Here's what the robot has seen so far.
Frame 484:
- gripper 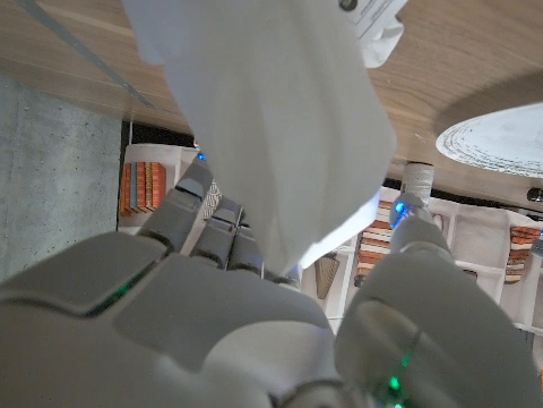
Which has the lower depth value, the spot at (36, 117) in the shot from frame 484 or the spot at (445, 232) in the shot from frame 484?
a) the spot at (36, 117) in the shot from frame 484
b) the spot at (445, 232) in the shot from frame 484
a

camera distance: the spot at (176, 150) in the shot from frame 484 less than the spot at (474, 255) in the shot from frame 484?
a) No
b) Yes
b

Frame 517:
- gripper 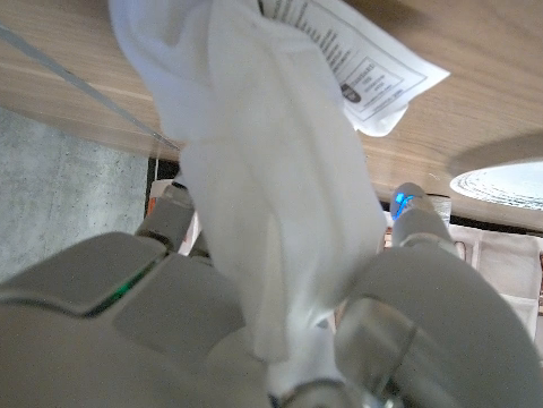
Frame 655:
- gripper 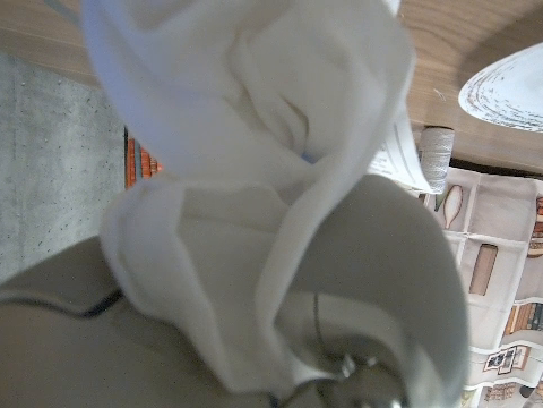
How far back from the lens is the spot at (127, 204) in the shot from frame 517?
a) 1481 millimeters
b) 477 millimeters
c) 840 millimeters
c

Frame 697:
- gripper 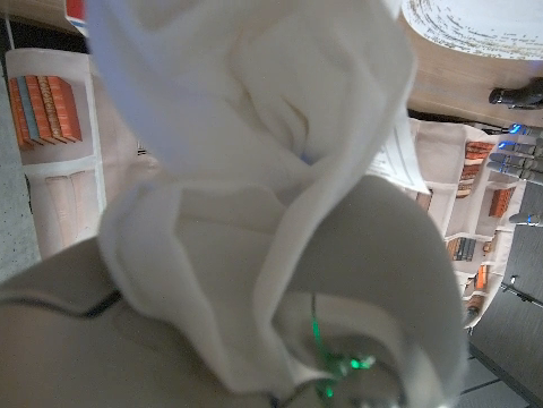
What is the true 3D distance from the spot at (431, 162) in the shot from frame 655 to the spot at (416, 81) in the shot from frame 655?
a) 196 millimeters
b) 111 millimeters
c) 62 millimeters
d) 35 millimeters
a

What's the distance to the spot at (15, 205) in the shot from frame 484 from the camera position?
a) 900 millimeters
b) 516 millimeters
b

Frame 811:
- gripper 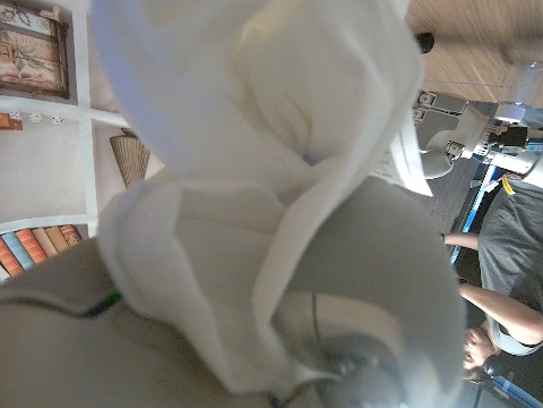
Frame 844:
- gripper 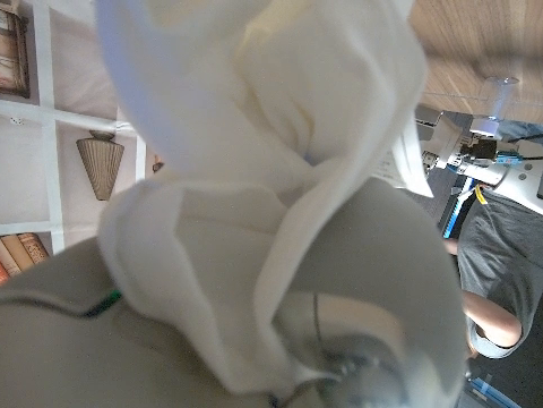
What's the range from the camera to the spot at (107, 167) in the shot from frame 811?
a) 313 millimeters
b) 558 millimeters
b

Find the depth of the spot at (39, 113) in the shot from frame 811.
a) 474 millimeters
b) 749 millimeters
a

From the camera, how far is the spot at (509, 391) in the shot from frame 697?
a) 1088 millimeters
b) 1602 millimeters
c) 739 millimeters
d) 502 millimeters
b

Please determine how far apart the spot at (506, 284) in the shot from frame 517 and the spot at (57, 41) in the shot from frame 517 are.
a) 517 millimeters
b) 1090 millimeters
b

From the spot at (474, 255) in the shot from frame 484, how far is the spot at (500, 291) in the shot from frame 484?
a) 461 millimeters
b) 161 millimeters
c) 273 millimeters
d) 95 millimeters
b

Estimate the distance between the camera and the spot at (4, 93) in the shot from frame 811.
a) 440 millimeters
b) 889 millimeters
a

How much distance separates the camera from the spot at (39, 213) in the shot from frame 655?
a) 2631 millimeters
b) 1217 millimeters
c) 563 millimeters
c

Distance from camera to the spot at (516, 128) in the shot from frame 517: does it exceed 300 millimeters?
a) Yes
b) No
b

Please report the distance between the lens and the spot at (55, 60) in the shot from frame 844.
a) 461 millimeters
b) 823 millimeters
a

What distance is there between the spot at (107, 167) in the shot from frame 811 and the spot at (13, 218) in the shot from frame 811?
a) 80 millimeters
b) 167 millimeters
b

